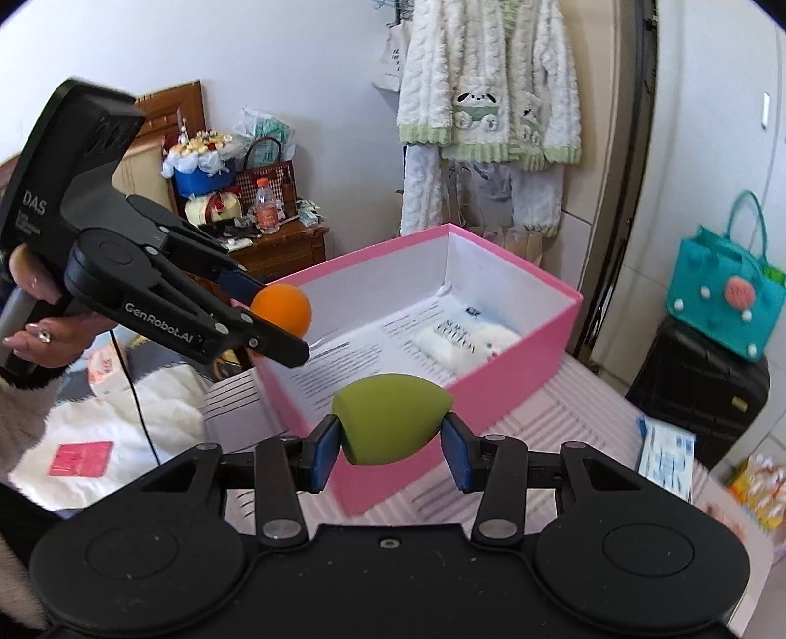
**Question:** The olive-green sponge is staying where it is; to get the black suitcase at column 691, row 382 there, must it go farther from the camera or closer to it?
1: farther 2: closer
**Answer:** 2

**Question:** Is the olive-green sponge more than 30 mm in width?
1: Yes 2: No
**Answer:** 1

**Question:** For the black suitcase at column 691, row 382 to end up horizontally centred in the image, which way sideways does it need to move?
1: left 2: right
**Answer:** 1

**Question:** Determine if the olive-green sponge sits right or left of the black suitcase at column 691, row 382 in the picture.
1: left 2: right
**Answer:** 1

